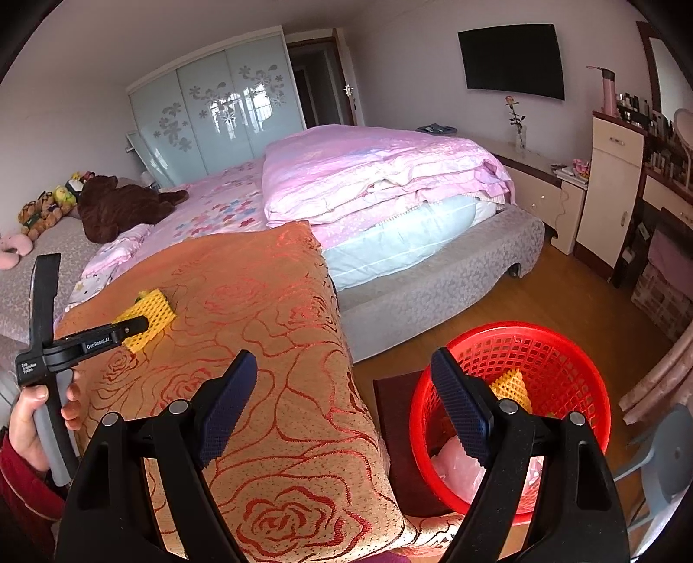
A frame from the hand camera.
Camera-to-spot at 484,279 range?
I'd say 0.868m.
Camera-to-spot at 262,469 range?
I'd say 0.140m.
Camera-to-spot at 451,397 range?
I'd say 0.088m.
Camera-to-spot at 553,267 range?
I'd say 1.014m.
Camera-to-spot at 459,158 range?
I'd say 0.743m.
Camera-to-spot at 358,501 range?
I'd say 0.117m.
Could you estimate how far the spot at 397,64 is from the camera?
The camera is 2.207m from the spot at 397,64.
